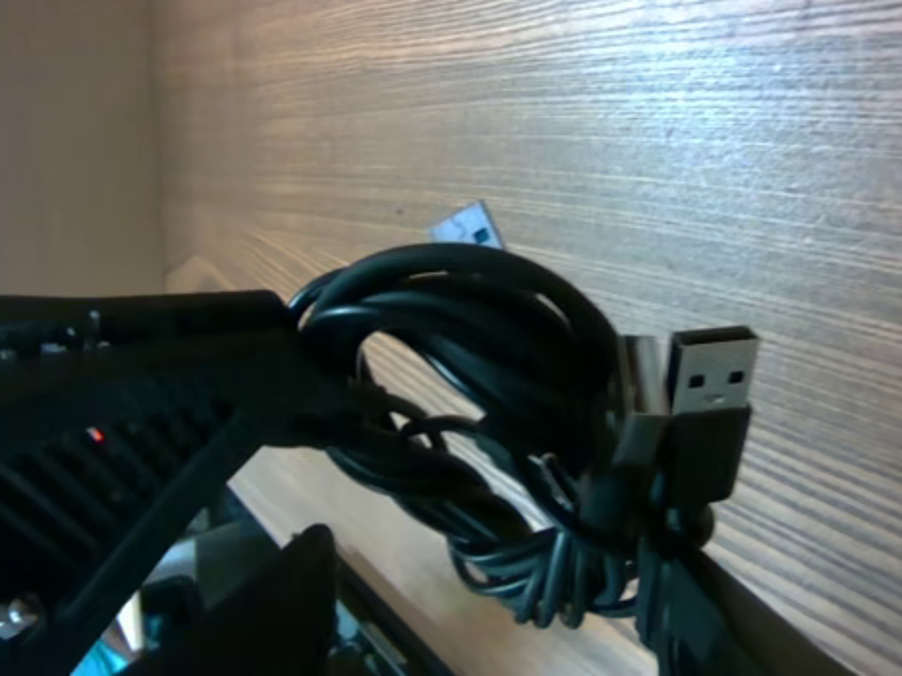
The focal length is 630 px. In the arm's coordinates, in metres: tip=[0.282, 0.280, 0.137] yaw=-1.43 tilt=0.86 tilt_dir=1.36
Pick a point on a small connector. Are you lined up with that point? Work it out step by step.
Small connector: pixel (709, 369)
Spot straight below the gripper: (569, 521)
Gap right in the picture ≈ 0.025 m
Gap up in the picture ≈ 0.031 m
Picture right, in the arm's axes = (cos(yaw), sin(yaw)) = (cos(-1.43), sin(-1.43)) = (0.140, -0.990)
Picture up, in the arm's axes = (-sin(yaw), cos(yaw)) = (0.990, 0.140)
Move = gap right * picture right + gap up * picture up = 0.025 * (0.140, -0.990) + 0.031 * (0.990, 0.140) = (0.034, -0.020) m
New position = tip + move = (0.282, 0.280) + (0.034, -0.020) = (0.316, 0.260) m
Length of the move = sqrt(0.034^2 + (-0.020)^2) = 0.039 m
Lined up (within 0.02 m)? 0.039 >= 0.02, so no
